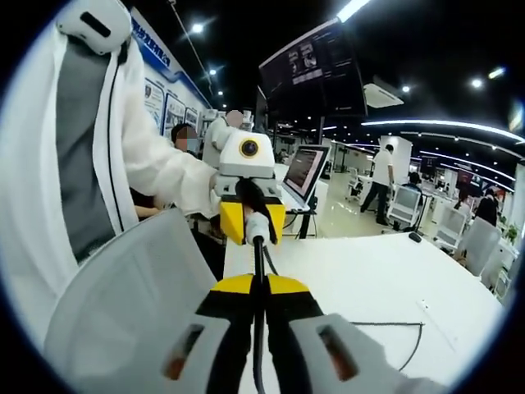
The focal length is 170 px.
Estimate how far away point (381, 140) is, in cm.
479.4
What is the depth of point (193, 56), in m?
2.036
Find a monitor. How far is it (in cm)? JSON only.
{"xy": [310, 158], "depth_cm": 70.2}
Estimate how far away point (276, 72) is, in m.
0.678
